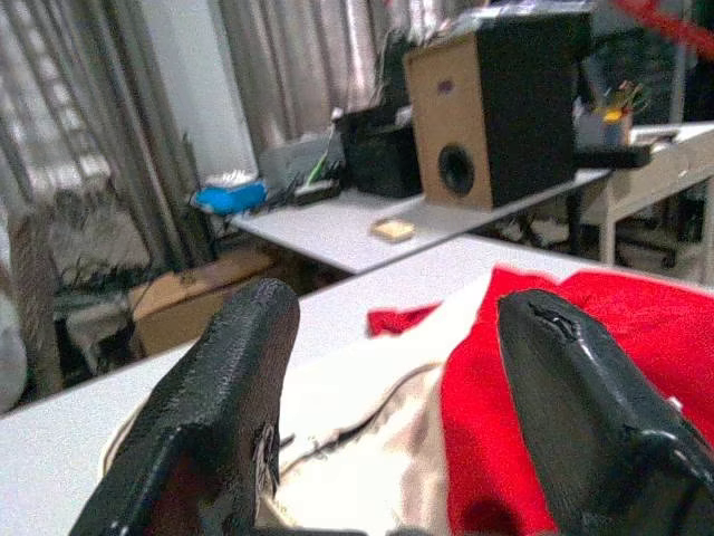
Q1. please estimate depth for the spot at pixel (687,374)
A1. Looks like 17.3 centimeters.

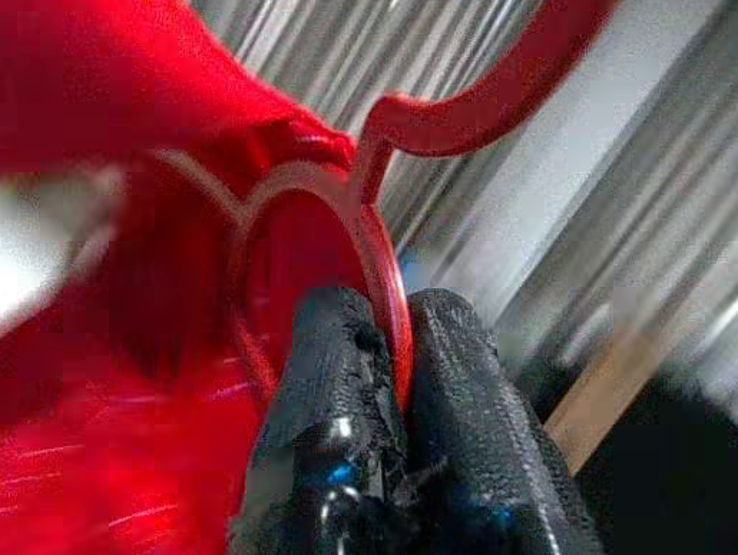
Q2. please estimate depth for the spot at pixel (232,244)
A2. Looks like 15.0 centimeters.

